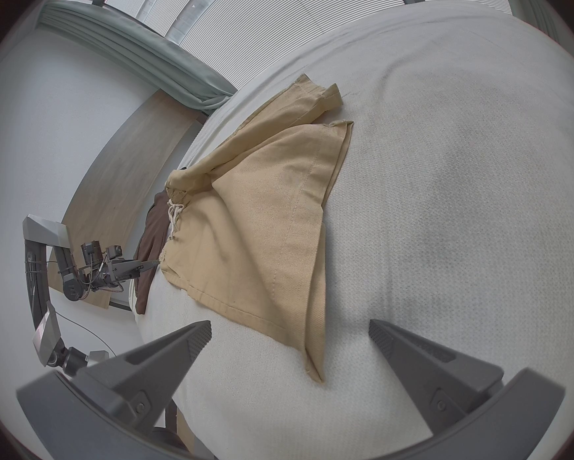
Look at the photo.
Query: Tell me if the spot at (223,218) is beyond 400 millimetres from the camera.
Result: nope
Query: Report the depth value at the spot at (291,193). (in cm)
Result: 12.4 centimetres
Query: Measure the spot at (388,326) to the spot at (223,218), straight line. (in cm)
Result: 20.9 centimetres
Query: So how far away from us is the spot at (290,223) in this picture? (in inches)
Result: 4.3 inches
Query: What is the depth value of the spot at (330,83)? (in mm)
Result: 212 millimetres
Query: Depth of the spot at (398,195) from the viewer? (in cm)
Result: 9.7 centimetres
